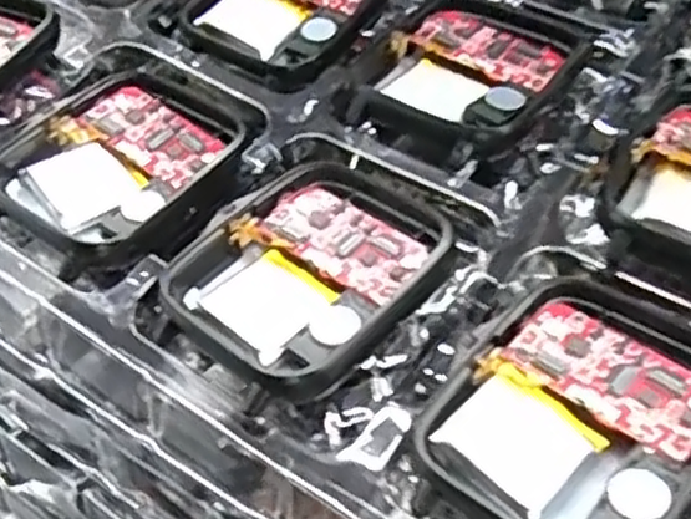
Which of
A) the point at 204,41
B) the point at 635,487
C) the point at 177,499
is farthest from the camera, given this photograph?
the point at 204,41

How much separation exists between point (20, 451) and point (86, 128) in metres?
0.078

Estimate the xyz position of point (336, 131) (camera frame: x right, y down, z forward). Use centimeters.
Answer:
(-0.2, -2.5, 16.9)

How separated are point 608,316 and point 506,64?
6.2 centimetres

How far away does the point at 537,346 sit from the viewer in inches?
5.42

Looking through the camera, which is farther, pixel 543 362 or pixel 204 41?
pixel 204 41

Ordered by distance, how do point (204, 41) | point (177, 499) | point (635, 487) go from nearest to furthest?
point (635, 487)
point (177, 499)
point (204, 41)

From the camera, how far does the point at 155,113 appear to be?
178 millimetres

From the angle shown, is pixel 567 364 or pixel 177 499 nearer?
pixel 567 364

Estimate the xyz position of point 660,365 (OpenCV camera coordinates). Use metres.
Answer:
(0.048, 0.016, 0.134)

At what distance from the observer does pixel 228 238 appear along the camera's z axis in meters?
0.157

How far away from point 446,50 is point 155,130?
2.43 inches

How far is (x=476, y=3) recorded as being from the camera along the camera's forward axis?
191mm

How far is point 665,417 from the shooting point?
0.421 ft

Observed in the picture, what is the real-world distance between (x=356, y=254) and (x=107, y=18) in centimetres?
9.3

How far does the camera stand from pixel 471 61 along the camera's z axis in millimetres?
178

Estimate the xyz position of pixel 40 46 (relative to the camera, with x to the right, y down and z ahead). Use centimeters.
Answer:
(-6.6, -4.6, 18.7)

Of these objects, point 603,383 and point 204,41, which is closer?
point 603,383

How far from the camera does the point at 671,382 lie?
13.2cm

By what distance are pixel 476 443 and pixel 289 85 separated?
85 mm

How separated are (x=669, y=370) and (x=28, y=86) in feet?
0.459

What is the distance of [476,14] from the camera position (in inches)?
7.45

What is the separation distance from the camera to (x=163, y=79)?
7.14 inches
